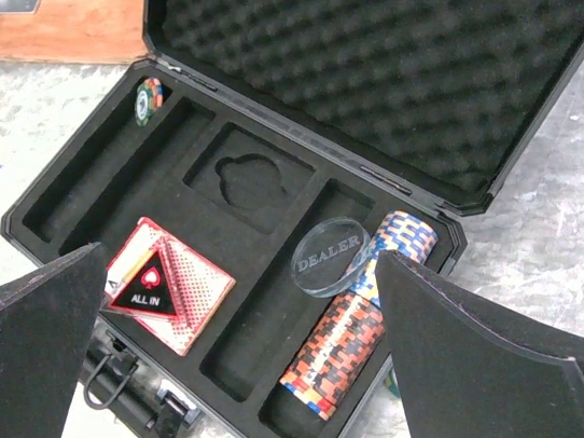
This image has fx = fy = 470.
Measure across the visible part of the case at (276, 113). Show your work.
True size ≈ 32.6 cm
Edges: (144, 29), (462, 231)
Size in the image = √((462 - 144)² + (231 - 29)²) = 377 px
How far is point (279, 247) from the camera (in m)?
0.35
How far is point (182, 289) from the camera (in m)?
0.34
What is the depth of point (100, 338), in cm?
39.7
